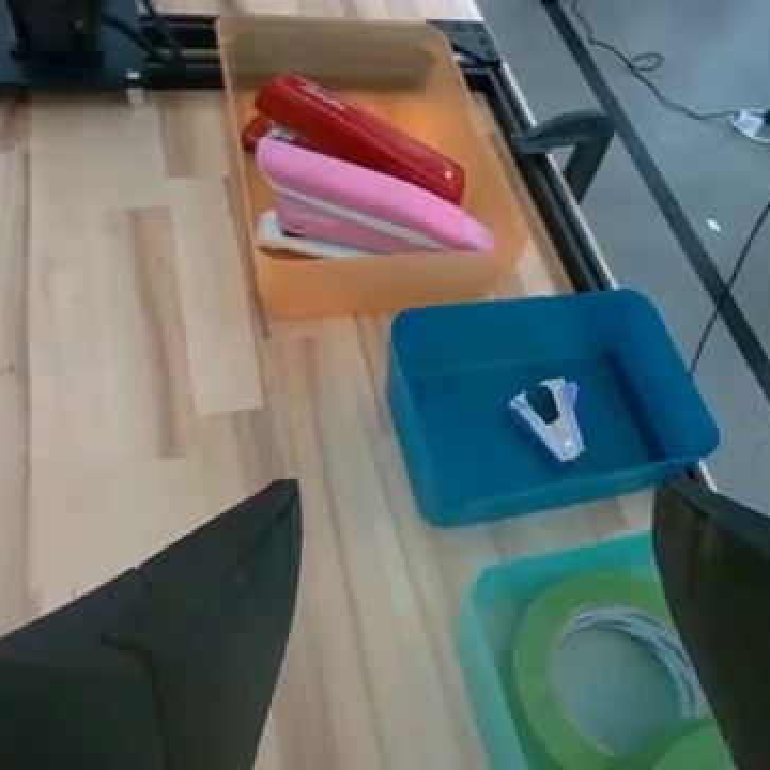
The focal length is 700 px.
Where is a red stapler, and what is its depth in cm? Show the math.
Location: (362, 131)
Endpoints: (254, 106), (454, 160)
Size in the image = √((454 − 254)² + (160 − 106)²) = 207 px
Actual size ≈ 15.4 cm
Depth = focal length × actual size / size in the image = 700 × 15.4 / 207 = 52.1 cm
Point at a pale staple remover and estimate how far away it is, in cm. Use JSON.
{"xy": [550, 420], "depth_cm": 47.1}
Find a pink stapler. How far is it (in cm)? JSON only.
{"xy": [381, 204], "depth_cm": 46.3}
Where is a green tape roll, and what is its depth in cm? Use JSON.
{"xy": [599, 655], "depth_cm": 39.7}
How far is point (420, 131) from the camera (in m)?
0.603
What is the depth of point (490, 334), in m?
0.459
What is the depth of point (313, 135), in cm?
51.1
